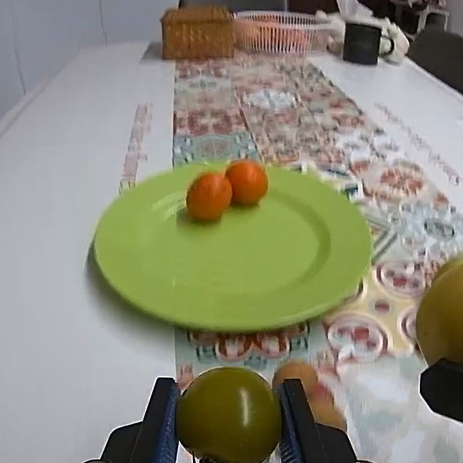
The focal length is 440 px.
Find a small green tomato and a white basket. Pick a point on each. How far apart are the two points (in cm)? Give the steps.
Small green tomato: at (228, 415), depth ≈ 9.9 cm
White basket: at (278, 31), depth ≈ 87.2 cm
Difference in the image plane ≈ 61.3 cm
Depth difference = 87.2 - 9.9 = 77.3 cm
Distance = √(difference in the image plane² + depth difference²) = √(61.3² + 77.3²) = 98.7 cm
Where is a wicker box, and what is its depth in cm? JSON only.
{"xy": [198, 33], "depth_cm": 82.7}
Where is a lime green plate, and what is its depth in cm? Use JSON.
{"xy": [232, 288], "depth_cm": 31.4}
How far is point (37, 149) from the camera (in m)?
0.524
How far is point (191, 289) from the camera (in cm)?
31.0
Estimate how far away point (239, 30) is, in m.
0.923
